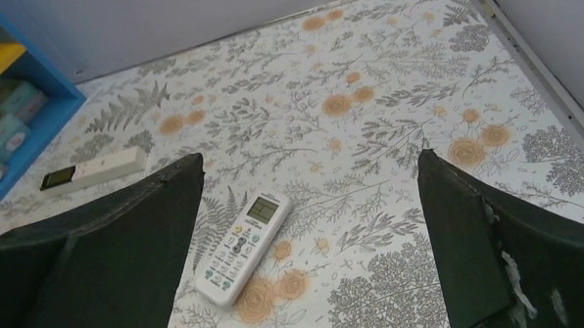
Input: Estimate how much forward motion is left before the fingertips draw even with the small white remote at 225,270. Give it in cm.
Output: 5.0 centimetres
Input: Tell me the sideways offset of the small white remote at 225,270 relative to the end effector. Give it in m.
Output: 0.090 metres left
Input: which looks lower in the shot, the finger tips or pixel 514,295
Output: pixel 514,295
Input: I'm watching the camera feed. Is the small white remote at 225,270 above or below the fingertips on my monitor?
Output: below
